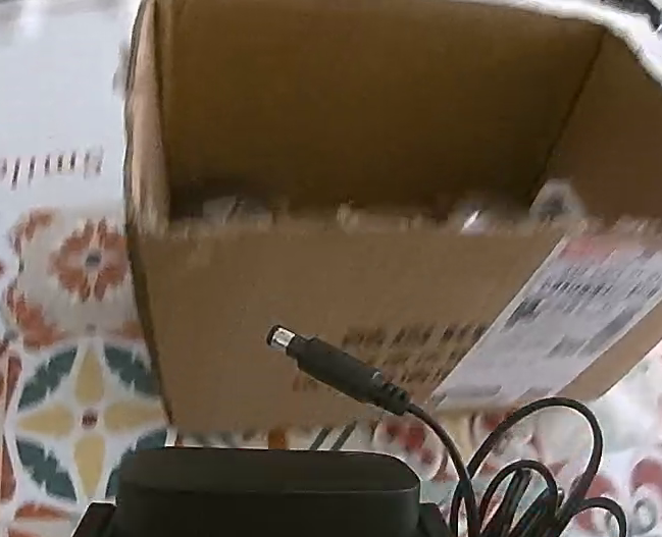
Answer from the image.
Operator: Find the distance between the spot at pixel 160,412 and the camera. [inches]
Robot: The spot at pixel 160,412 sits about 11.5 inches away.
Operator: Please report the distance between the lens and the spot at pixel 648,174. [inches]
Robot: Somewhere near 11.0 inches.
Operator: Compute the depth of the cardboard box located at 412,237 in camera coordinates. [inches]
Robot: Somewhere near 7.1 inches.
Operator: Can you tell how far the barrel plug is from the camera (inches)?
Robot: About 5.3 inches.
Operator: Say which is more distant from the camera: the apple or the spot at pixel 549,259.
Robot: The camera can't see the apple from here.
